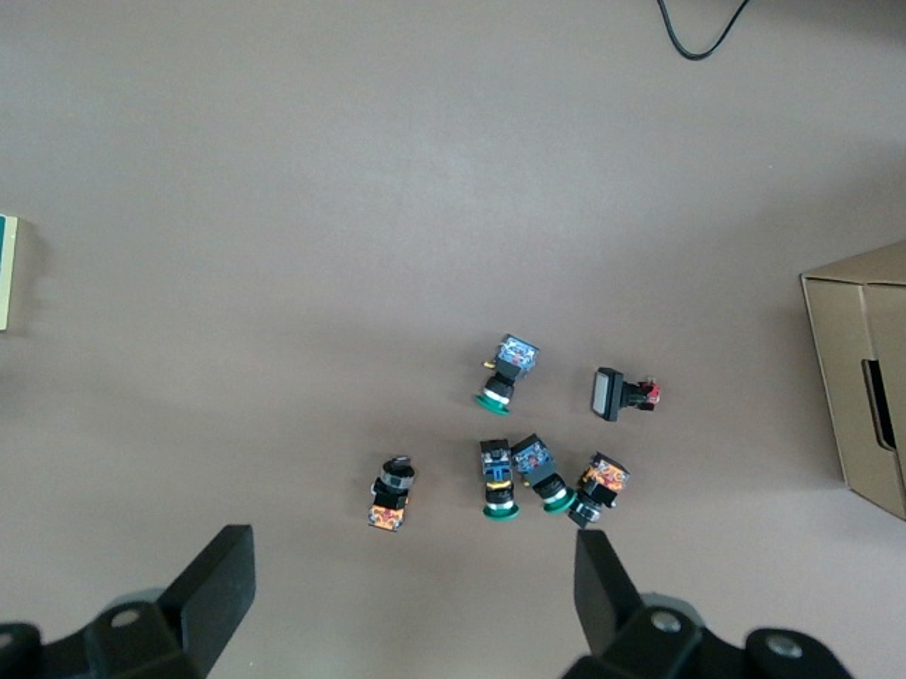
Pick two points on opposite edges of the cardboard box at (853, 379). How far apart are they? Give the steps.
Physical size ≈ 24.7 cm
Edge pixels: (853, 258), (853, 488)
Size in the image = 488 - 258 = 230 px
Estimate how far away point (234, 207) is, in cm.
55.5
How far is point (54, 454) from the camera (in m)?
0.598
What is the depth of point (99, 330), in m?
0.576
